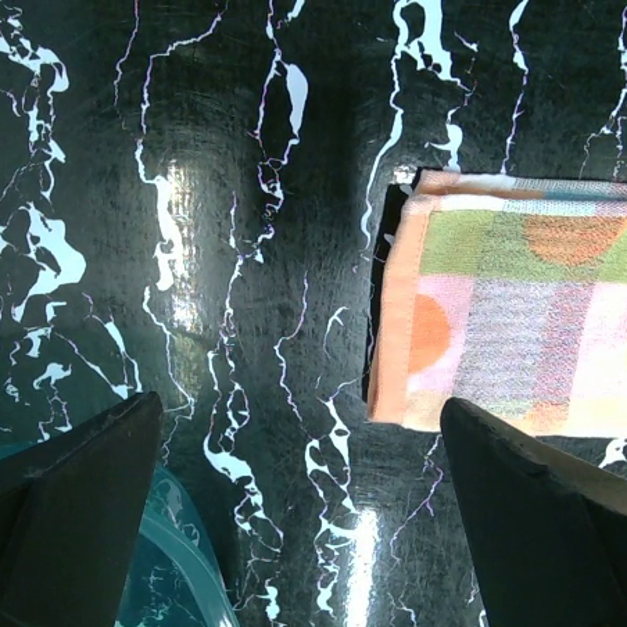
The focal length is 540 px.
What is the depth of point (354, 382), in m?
0.278
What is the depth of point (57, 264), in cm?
25.1
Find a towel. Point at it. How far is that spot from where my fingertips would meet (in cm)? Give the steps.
Where the fingertips would meet: at (301, 408), depth ≈ 14.9 cm
Towel: at (579, 308), depth ≈ 25.6 cm
Forward = object depth − fingertip depth = 25.6 − 14.9 = 10.7 cm
Right of the fingertips ≈ 13.1 cm
Down from the fingertips ≈ -3.3 cm
Straight-line distance = √(forward² + right² + down²) = √(10.7² + 13.1² + (-3.3)²) = 17.2 cm
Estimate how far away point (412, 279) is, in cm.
24.9
